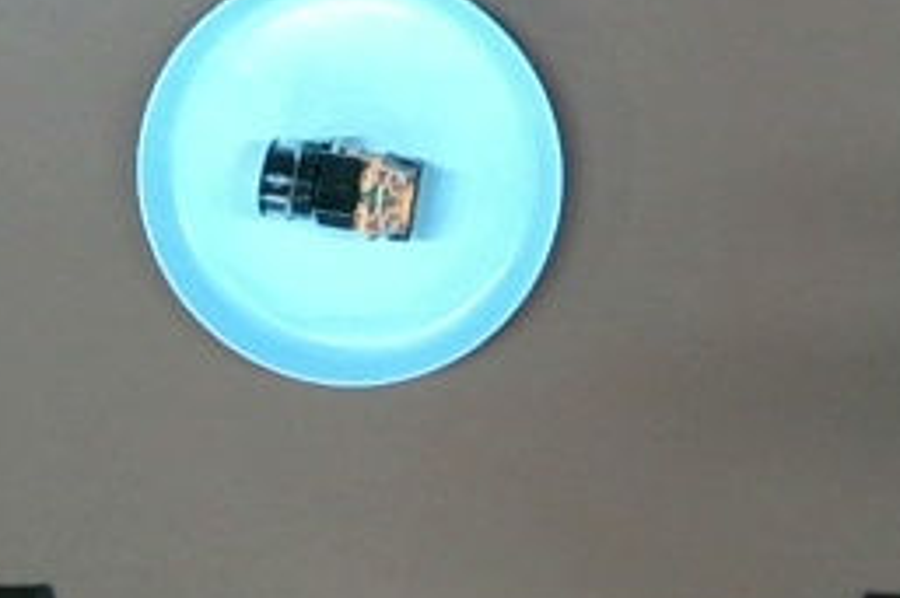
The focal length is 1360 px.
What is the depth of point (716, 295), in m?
0.609
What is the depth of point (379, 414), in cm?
62.0
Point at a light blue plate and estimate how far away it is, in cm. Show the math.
Pixel: (372, 54)
Edges: (138, 176), (562, 176)
Size in pixels = 562 - 138 = 424 px
Actual size ≈ 18.6 cm
Depth = focal length × actual size / size in pixels = 1360 × 18.6 / 424 = 59.7 cm
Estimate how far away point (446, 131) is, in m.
0.602
